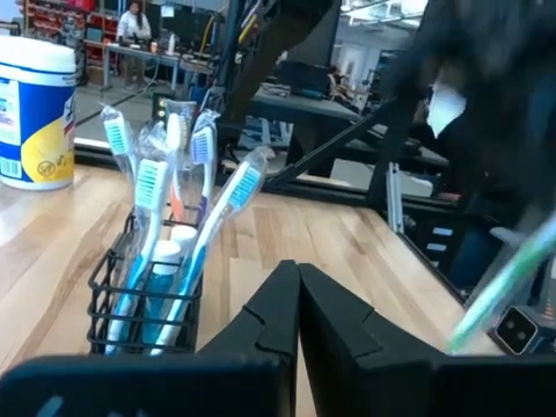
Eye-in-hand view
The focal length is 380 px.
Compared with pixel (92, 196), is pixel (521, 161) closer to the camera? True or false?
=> true
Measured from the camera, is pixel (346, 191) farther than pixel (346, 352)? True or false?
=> true
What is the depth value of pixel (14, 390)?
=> 35 millimetres.
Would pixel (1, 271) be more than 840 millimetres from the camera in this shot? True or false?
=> false
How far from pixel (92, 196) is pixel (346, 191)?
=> Just about 563 millimetres.
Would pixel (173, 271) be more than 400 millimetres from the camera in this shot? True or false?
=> false
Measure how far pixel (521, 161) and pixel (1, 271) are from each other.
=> Looks like 511 millimetres.
